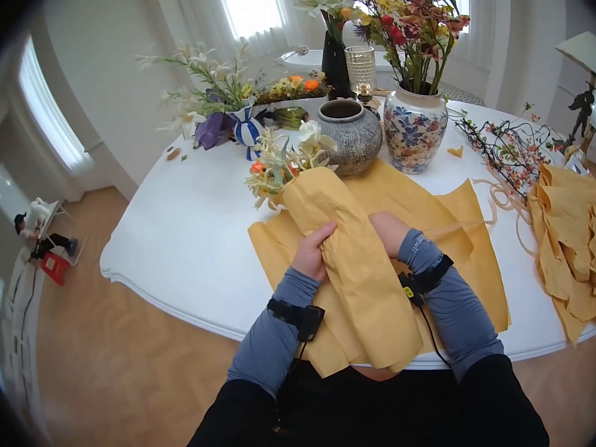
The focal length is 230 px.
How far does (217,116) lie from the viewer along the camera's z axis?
0.865 m

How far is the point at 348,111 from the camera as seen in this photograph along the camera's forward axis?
513mm

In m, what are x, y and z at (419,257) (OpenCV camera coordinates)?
(0.195, 0.055, 0.329)

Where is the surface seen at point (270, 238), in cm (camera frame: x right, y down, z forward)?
(-6.5, 3.6, 54.6)

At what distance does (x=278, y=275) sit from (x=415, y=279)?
290mm

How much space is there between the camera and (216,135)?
2.908 feet

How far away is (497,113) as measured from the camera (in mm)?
880

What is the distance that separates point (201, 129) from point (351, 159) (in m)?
0.757

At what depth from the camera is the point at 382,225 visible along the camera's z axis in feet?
1.247

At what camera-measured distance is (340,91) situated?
2.814 feet

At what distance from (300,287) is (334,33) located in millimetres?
905

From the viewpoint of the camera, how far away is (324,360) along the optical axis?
1.240 ft

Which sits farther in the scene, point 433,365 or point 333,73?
point 333,73

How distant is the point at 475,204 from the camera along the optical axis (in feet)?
1.377

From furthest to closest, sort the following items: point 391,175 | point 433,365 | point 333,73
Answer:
point 333,73, point 391,175, point 433,365

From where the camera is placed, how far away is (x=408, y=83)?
0.465 m

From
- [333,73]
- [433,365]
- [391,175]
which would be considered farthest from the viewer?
[333,73]

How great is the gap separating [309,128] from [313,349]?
0.439 meters

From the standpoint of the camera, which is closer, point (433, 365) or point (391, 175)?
point (433, 365)

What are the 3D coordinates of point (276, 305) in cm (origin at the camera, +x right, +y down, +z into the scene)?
(-4.1, 15.2, 40.6)

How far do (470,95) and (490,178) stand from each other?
3.107m

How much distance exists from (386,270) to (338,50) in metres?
0.871
